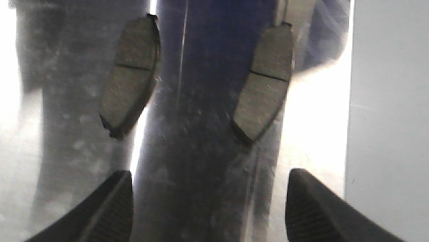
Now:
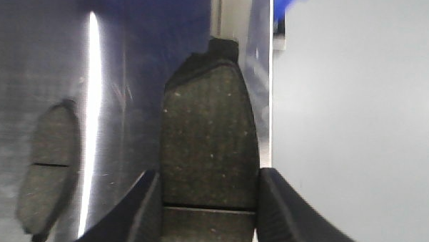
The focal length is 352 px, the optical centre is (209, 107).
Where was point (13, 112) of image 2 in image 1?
[101, 22]
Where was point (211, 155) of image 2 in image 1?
moved
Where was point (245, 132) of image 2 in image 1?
moved
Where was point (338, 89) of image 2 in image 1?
[400, 88]
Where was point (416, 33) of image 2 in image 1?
out of view
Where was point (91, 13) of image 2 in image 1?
out of view
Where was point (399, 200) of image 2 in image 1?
out of view
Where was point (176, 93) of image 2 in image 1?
moved
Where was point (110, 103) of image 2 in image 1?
[191, 20]
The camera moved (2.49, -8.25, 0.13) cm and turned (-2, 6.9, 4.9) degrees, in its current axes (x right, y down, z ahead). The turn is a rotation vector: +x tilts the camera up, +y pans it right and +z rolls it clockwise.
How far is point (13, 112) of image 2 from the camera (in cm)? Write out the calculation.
Same point in image 1: (101, 22)
Lens distortion: small
Without the rotation = (101, 22) rotated by (2, -6.9, -4.9) degrees = (43, 16)
Disparity in y = 16 - 112 = -96 px
Pixels from centre = 16 - 107 = -91 px
Depth = (focal length * move down - pixels from centre * move ahead) / disparity = (352 * (-8.25) - (-91) * 0.13) / (-96) = (-2904 - (-11.83)) / (-96) = -2892.17 / (-96) = 30.1 cm
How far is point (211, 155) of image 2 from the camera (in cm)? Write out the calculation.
Same point in image 1: it moved, so can't triangulate
Depth: about 11.9 cm
